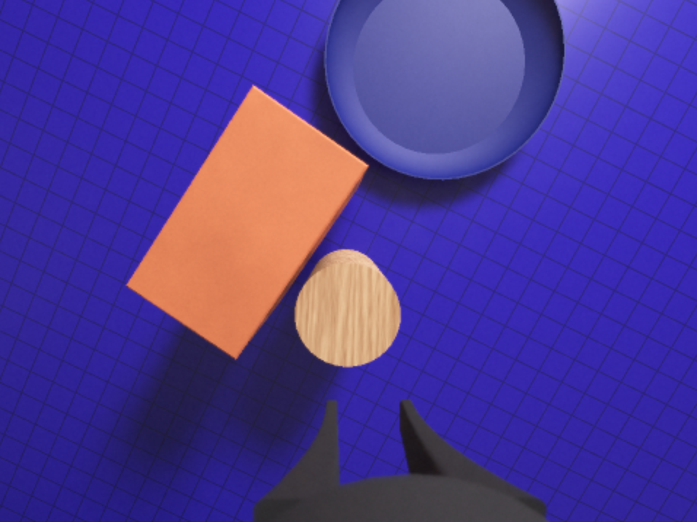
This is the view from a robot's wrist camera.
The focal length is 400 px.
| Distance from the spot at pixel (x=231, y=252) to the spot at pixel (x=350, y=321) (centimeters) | 6.4 |
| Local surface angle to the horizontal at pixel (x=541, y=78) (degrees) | 35 |
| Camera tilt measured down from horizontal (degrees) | 84 |
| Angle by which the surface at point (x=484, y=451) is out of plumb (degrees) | 90 |
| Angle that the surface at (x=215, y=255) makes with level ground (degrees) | 0 |
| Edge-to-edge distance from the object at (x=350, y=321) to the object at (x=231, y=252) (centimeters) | 0.6 |
